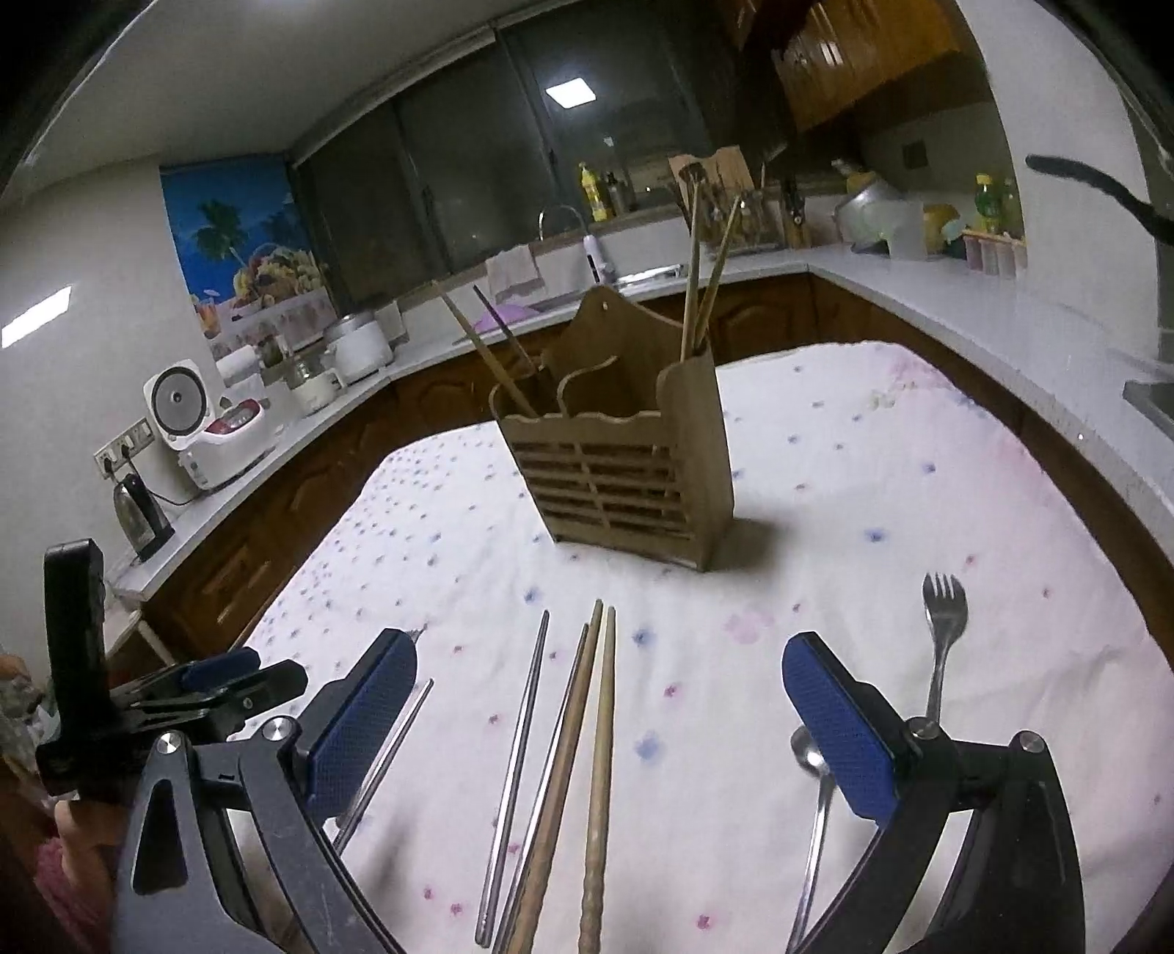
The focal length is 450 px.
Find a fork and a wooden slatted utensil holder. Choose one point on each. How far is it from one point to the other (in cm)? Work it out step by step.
Fork: pixel (943, 594), depth: about 20.3 cm
Wooden slatted utensil holder: pixel (621, 459), depth: about 27.8 cm
Difference across the image: about 20.4 cm
Depth difference = 27.8 - 20.3 = 7.5 cm
Distance = sqrt(difference across the image^2 + depth difference^2) = sqrt(20.4^2 + 7.5^2) = 21.7 cm
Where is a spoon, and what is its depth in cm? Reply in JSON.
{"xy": [800, 750], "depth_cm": 17.3}
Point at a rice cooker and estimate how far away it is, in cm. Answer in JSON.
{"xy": [360, 349], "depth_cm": 158.8}
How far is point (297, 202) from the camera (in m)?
1.638
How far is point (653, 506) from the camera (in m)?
0.288
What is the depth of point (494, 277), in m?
1.703
